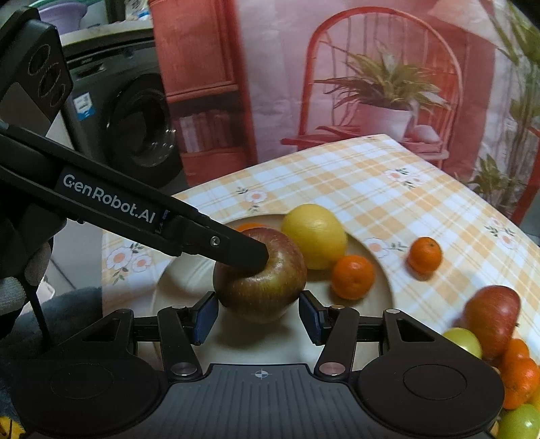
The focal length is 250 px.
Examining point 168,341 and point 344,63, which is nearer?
point 168,341

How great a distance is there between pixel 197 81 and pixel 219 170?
0.799 feet

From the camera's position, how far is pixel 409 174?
35.4cm

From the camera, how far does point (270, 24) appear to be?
38.7cm

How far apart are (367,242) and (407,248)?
48mm

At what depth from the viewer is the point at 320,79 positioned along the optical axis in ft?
1.524

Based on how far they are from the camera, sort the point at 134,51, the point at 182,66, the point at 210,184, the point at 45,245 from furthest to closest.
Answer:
the point at 134,51 > the point at 182,66 > the point at 210,184 > the point at 45,245

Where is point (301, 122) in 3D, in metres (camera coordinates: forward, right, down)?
(0.547, 0.102, -0.267)

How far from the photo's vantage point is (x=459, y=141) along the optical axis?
0.480 metres

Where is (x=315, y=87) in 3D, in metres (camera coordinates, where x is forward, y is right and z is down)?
(0.481, 0.126, -0.329)

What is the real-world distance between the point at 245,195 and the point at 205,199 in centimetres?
5.8

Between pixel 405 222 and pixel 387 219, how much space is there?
0.024 m

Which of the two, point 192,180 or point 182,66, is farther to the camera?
point 192,180

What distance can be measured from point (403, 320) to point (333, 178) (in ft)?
1.002

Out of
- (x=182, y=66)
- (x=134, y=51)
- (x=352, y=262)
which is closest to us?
(x=352, y=262)

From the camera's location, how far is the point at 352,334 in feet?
0.242

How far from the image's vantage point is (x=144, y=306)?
0.221 m

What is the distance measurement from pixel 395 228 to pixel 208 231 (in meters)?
0.242

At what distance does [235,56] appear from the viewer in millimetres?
444

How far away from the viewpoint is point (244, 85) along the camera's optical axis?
49.2 cm

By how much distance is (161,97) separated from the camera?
87.9 centimetres

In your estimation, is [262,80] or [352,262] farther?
[262,80]

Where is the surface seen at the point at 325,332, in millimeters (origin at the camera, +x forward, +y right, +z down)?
(93, 27, 39)
